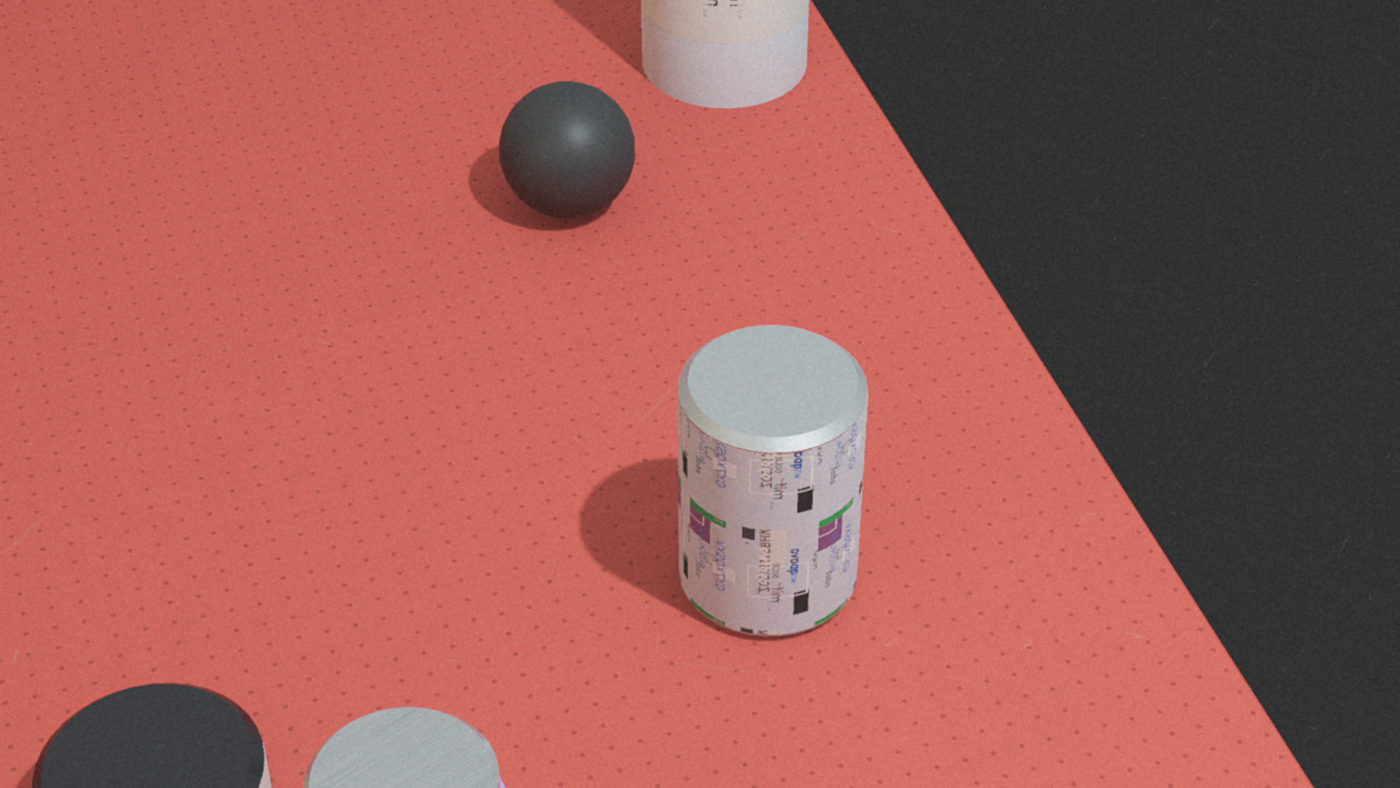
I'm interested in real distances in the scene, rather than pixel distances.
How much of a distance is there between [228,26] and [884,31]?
178.9cm

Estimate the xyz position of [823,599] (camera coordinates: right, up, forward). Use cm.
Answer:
(5.0, -8.3, 98.3)

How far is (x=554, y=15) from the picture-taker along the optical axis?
133.8cm

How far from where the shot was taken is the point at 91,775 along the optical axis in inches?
35.22

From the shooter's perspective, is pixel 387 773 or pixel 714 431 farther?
pixel 714 431

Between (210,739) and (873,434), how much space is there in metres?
0.333

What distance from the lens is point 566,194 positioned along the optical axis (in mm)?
1165

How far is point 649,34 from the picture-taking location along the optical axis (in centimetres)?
127.1

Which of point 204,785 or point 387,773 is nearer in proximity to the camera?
point 387,773

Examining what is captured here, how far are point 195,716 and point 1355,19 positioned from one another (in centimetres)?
243.6

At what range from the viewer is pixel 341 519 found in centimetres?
104.4

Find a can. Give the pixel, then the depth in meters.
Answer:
[770, 478], 0.929 meters

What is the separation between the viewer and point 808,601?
0.979 metres

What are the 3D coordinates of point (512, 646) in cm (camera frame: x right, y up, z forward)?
(-7.6, -10.2, 98.9)

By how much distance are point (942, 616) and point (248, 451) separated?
315mm

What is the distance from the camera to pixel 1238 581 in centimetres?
232.5

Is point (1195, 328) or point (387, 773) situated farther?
point (1195, 328)

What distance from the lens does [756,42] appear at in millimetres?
1248
